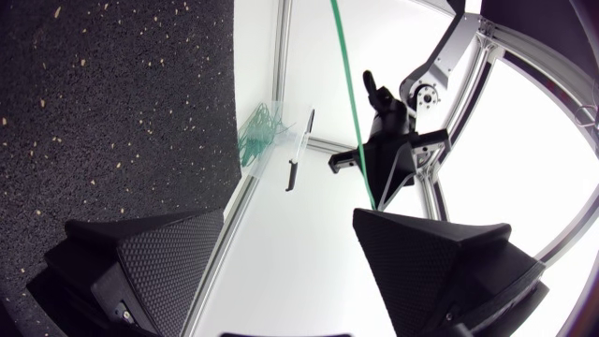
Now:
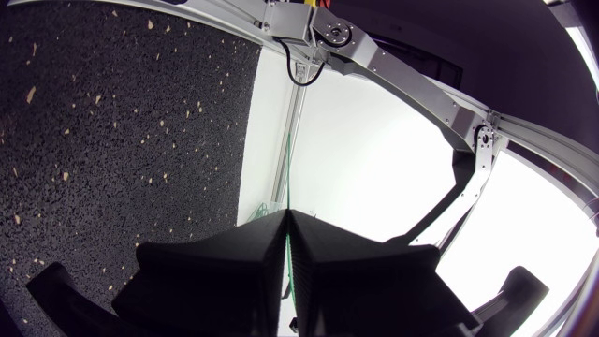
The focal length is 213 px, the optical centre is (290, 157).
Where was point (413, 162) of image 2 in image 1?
[407, 58]
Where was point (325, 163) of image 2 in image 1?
[320, 60]
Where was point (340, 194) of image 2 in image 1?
[338, 89]
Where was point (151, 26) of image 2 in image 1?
out of view
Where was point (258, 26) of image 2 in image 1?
out of view
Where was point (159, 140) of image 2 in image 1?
[155, 31]
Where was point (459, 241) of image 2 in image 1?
[461, 145]
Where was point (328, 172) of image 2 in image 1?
[325, 69]
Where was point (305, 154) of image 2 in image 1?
[300, 54]
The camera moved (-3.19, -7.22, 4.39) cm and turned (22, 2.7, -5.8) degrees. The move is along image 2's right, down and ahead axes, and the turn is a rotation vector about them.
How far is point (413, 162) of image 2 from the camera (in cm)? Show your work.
Same point in image 1: (407, 58)
Lens distortion: too large to triangulate
Depth ≈ 68.9 cm
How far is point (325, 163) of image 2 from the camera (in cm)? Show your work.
Same point in image 1: (320, 60)
Lens distortion: too large to triangulate
Depth ≈ 78.0 cm
